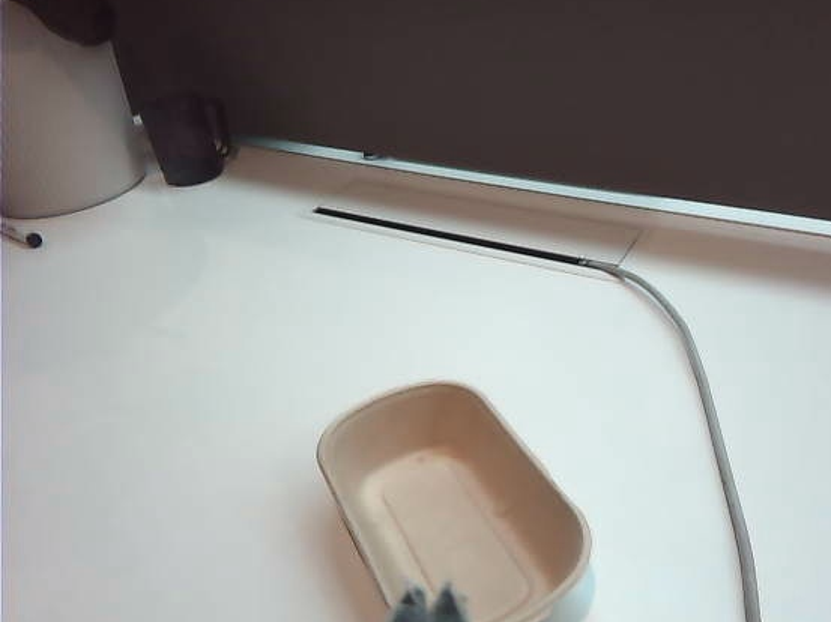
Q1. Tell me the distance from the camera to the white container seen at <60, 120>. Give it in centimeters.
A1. 79.2 centimetres

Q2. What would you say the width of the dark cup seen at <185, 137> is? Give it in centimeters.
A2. 9.4 centimetres

